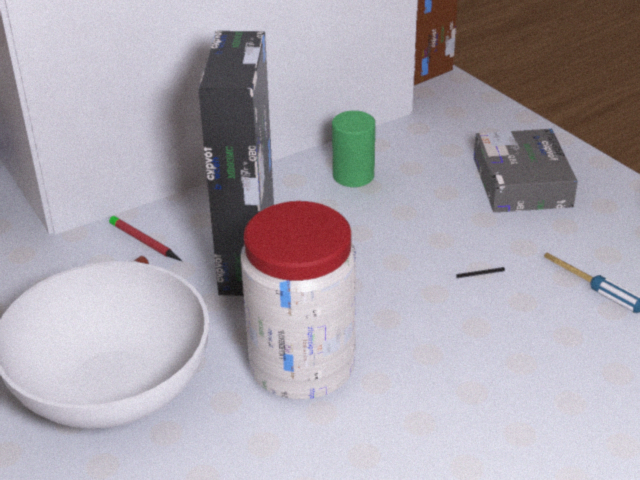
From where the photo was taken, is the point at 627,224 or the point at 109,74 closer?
the point at 109,74

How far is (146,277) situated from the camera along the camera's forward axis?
0.80 meters

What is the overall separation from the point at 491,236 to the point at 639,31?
216.1 centimetres

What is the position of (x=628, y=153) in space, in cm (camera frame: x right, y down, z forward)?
(69.0, -19.4, 241.1)

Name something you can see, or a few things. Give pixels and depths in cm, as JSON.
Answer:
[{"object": "pen", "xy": [143, 238], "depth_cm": 89.2}, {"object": "cylinder", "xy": [353, 148], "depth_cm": 92.9}]

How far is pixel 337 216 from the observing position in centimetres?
71.6

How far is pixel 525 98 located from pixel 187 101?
71.54 inches

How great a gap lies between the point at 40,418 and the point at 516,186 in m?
0.43

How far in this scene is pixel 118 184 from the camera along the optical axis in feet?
3.00

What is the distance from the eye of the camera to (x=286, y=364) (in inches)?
28.70

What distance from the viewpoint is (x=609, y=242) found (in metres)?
0.89

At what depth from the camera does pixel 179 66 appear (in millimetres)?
883

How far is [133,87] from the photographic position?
871 millimetres

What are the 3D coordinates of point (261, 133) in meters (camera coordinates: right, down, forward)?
(-0.043, -0.078, 0.786)

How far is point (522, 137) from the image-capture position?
0.96m

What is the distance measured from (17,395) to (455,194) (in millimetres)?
424

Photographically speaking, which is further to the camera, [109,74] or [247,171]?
[109,74]

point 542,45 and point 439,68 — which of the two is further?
point 542,45
